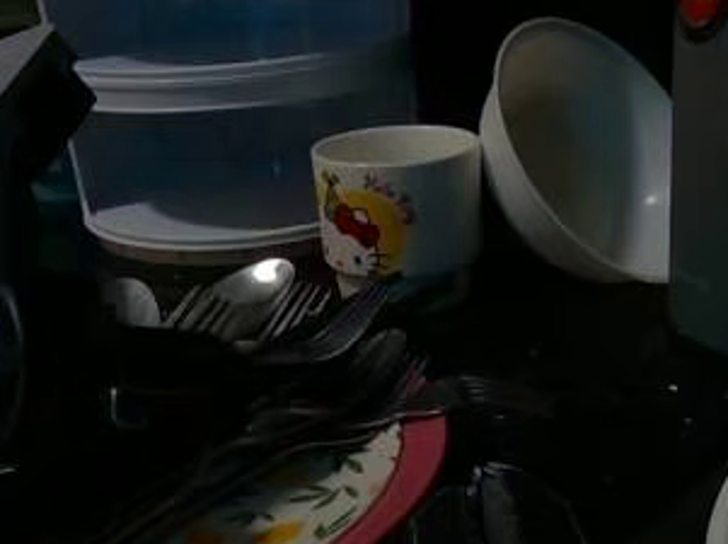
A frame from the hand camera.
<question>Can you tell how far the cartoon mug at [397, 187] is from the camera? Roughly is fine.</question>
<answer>45 cm</answer>
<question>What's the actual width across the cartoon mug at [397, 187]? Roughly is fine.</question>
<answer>8 cm</answer>
